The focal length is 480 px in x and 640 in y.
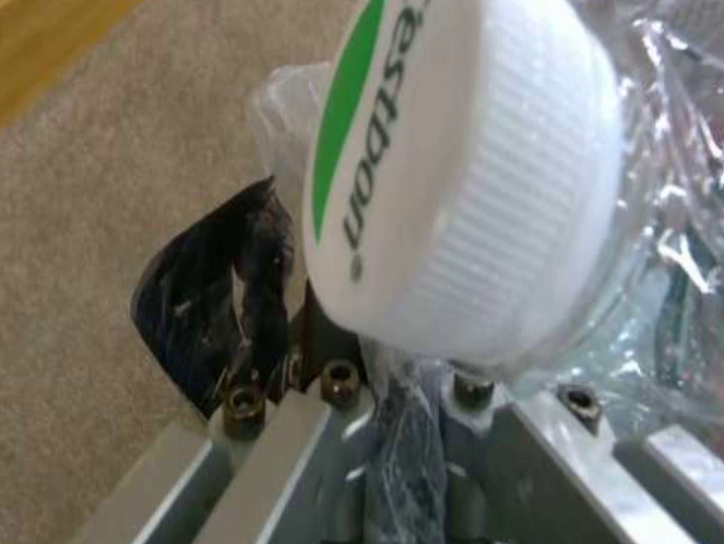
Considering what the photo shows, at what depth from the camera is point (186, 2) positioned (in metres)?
0.577

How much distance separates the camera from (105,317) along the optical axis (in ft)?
1.352

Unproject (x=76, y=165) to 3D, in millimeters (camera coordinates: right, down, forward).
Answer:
(-278, -78, 450)

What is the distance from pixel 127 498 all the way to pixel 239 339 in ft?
0.231

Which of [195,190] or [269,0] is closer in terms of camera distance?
[195,190]

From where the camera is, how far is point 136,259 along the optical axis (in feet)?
1.444

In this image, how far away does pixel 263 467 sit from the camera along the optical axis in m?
0.083

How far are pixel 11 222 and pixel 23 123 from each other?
0.273 feet

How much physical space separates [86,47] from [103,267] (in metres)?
0.195

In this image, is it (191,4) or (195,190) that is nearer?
(195,190)

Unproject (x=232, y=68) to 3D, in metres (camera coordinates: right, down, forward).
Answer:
(-0.154, -0.181, 0.560)

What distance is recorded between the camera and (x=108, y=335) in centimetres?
40.8

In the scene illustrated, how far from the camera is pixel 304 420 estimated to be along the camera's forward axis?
0.304ft

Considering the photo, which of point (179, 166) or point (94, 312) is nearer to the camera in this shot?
point (94, 312)

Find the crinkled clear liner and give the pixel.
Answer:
(697, 154)

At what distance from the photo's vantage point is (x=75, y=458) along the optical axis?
36.8 centimetres

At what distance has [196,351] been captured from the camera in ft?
0.474

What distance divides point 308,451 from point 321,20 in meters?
0.635
